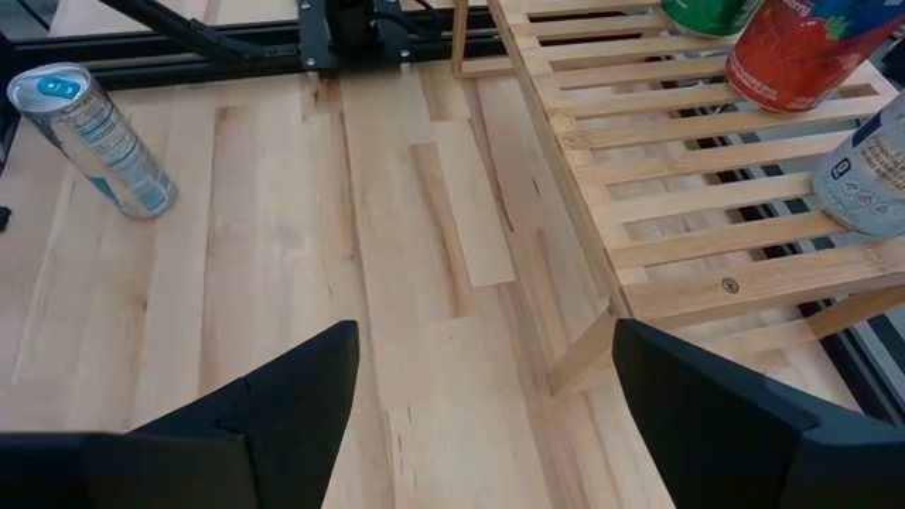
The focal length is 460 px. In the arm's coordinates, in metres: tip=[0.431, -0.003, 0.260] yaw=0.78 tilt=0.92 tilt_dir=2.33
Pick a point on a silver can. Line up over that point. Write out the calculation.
Silver can: pixel (58, 98)
Going straight down, the gripper lands at: (448, 474)
Error right in the picture: about -0.279 m
Error up in the picture: about 0.217 m
Picture right, in the arm's axes = (cos(yaw), sin(yaw)) = (cos(0.78), sin(0.78)) = (0.711, 0.703)
Picture up, in the arm's axes = (-sin(yaw), cos(yaw)) = (-0.703, 0.711)
Move = error right * picture right + error up * picture up = -0.279 * (0.711, 0.703) + 0.217 * (-0.703, 0.711) = (-0.351, -0.042) m
Goal = tip + move = (0.431, -0.003) + (-0.351, -0.042) = (0.080, -0.045) m
Length of the move = sqrt((-0.351)^2 + (-0.042)^2) = 0.354 m
Lined up before the move (within 0.02 m)? 0.354 >= 0.02, so no
